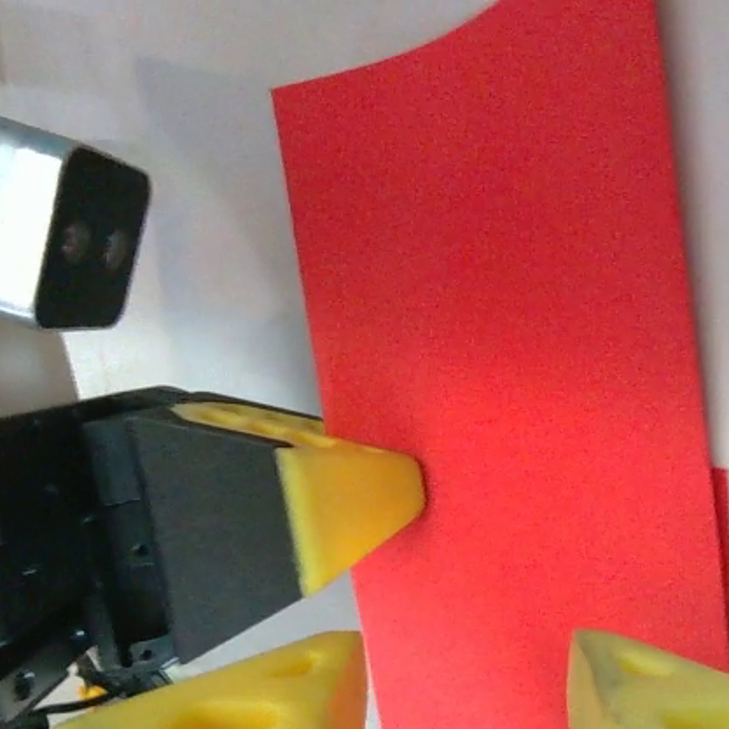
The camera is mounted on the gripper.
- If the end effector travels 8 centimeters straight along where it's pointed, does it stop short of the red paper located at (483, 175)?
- Yes.
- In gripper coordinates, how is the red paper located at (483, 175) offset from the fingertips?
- 0.3 centimeters right, 5.2 centimeters up, 9.6 centimeters forward.
